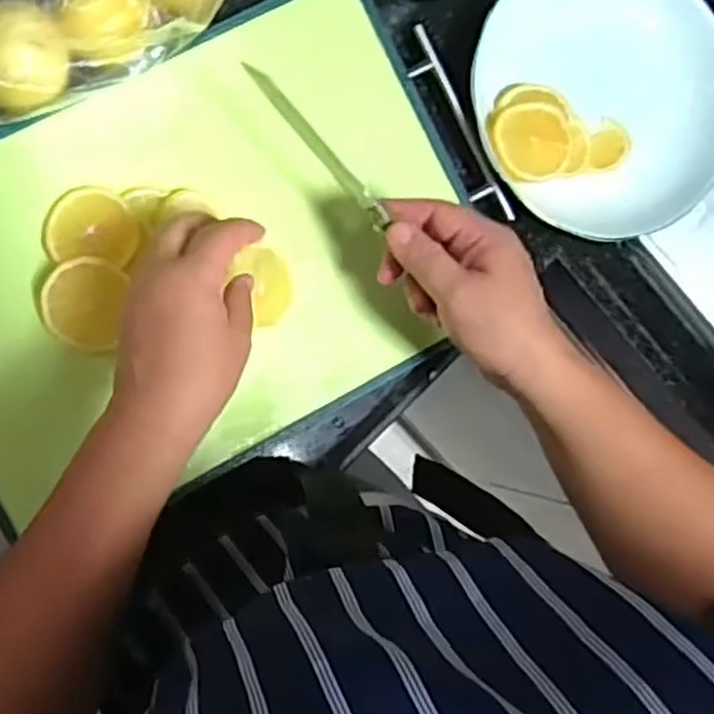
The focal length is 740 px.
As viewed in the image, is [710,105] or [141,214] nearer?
[141,214]

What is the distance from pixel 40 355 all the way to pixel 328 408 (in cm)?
19.5

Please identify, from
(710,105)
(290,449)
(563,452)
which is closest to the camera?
(563,452)

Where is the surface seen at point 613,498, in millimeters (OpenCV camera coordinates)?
(132, 78, 427)

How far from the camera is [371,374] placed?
51.5 centimetres

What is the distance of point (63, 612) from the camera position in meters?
0.32

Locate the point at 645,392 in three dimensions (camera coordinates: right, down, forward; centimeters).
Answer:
(21.2, 3.0, 61.8)

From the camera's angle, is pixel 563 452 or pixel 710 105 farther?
pixel 710 105

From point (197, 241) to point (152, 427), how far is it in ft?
0.35

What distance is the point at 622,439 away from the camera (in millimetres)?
422

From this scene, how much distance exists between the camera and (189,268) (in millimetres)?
370

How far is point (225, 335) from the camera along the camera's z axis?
0.38 m

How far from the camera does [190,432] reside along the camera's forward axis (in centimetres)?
35.5

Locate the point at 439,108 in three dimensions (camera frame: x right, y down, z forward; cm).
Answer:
(5.1, -17.3, 55.7)

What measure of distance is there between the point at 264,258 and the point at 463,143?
0.570 ft

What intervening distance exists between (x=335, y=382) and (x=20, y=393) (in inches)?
8.15

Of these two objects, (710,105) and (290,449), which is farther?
(710,105)

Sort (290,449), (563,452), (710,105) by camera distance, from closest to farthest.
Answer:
(563,452) → (290,449) → (710,105)

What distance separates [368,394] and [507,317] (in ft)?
0.44

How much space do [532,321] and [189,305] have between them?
186 mm

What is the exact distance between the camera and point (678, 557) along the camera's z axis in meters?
0.41

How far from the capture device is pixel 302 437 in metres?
0.50

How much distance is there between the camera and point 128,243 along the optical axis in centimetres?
44.9
